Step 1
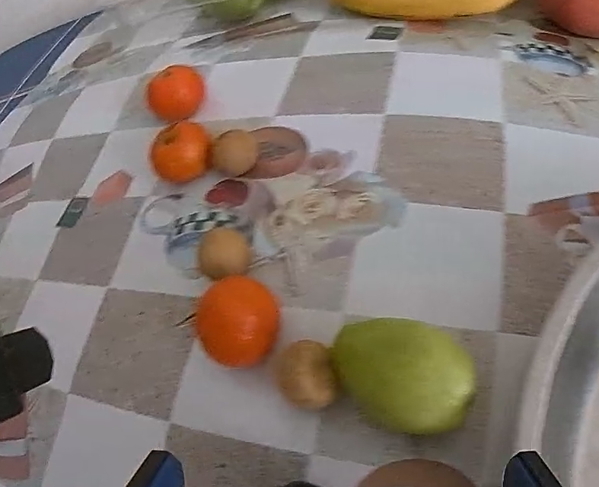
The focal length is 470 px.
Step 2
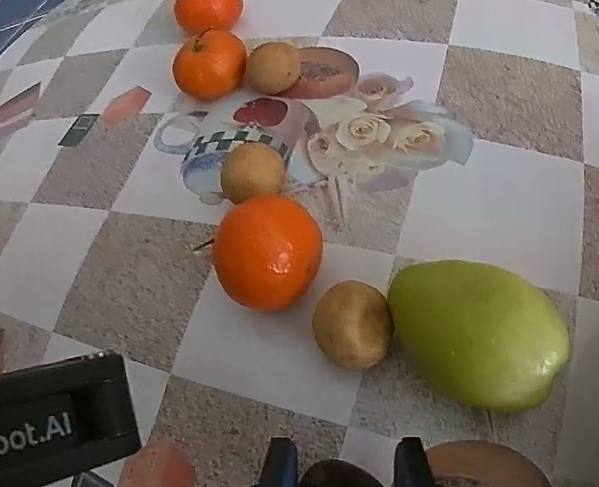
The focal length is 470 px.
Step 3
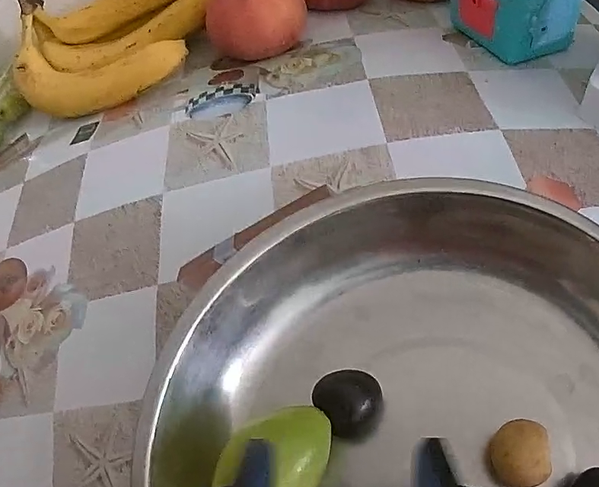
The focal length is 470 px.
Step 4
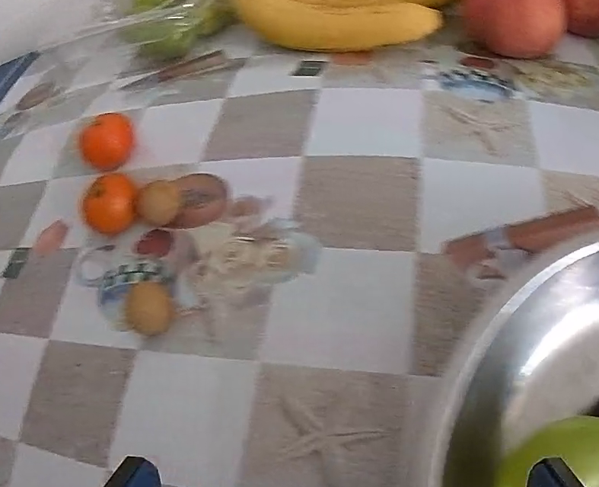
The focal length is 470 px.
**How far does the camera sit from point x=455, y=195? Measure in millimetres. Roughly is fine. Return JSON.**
{"estimate_mm": 232}

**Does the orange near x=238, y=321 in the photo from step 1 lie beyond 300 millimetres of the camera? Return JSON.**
{"estimate": false}

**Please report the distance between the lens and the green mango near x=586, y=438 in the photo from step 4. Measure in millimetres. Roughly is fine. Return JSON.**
{"estimate_mm": 126}

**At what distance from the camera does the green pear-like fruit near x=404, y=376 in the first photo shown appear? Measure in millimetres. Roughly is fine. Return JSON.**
{"estimate_mm": 143}

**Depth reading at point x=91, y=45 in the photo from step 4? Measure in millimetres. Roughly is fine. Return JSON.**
{"estimate_mm": 354}

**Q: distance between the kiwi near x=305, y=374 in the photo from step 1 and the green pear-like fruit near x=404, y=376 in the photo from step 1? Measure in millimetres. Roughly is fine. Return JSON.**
{"estimate_mm": 39}

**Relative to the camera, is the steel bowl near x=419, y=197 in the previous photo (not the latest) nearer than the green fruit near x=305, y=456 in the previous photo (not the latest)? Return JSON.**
{"estimate": false}

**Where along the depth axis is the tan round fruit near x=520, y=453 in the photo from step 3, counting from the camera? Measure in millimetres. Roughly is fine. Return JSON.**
{"estimate_mm": 140}

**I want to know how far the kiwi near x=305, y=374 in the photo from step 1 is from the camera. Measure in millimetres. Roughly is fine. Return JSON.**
{"estimate_mm": 164}

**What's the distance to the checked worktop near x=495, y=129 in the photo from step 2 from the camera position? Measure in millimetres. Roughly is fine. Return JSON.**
{"estimate_mm": 181}

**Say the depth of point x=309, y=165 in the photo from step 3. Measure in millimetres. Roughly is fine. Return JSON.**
{"estimate_mm": 259}

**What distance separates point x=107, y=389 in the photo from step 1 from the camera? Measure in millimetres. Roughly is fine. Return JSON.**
{"estimate_mm": 207}

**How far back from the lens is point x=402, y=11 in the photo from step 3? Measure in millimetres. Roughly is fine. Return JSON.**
{"estimate_mm": 339}

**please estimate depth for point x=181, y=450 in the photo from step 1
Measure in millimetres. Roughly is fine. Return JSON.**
{"estimate_mm": 181}

